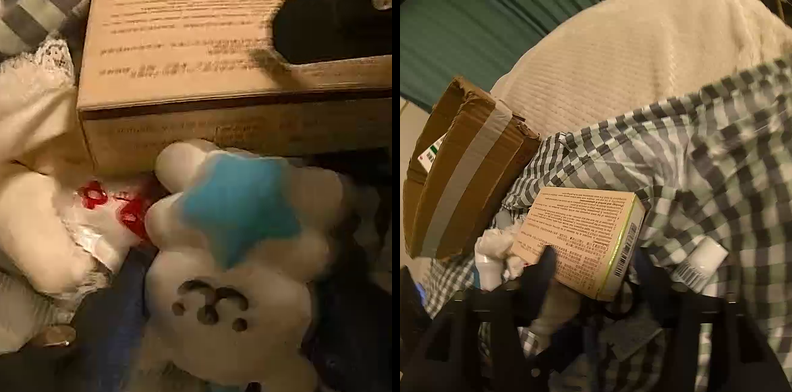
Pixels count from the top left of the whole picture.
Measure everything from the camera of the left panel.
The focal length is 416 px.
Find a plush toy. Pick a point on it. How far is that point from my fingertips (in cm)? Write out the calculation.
Where the fingertips would meet: pixel (232, 258), depth ~ 13.1 cm
Plush toy: pixel (235, 255), depth ~ 9.5 cm
Ahead = object depth - fingertip depth = 9.5 - 13.1 = -3.6 cm
Right of the fingertips ~ 0.1 cm
Down from the fingertips ~ -1.0 cm
Distance = sqrt(ahead**2 + right**2 + down**2) = sqrt((-3.6)**2 + 0.1**2 + (-1.0)**2) = 3.7 cm
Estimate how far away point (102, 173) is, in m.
0.122
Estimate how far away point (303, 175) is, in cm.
10.1
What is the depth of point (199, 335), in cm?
9.4
